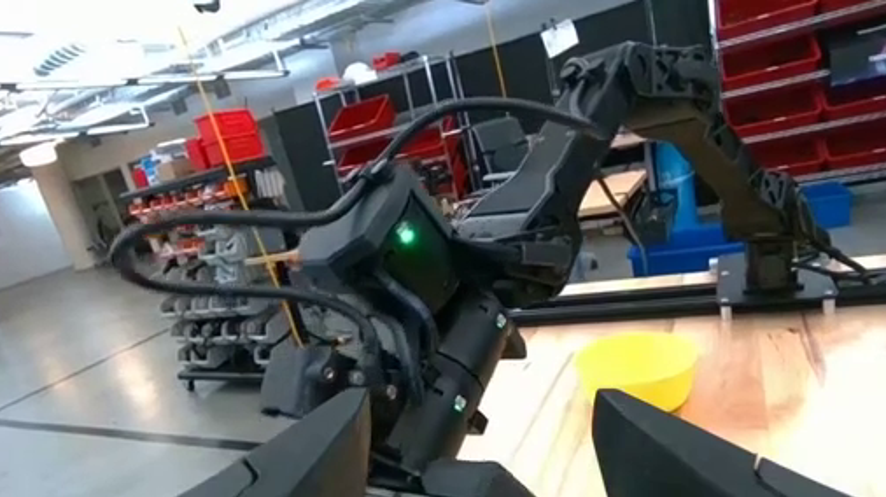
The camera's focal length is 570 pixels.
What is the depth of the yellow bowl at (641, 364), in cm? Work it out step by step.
Real size ≈ 11.9 cm
Edges: (577, 358), (693, 376)
Apparent size = √((693 - 577)² + (376 - 358)²) = 117 px
Depth = focal length · real size / apparent size = 570 · 11.9 / 117 = 58.0 cm
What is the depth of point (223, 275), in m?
3.050
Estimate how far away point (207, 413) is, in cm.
311.0
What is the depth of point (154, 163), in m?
3.311
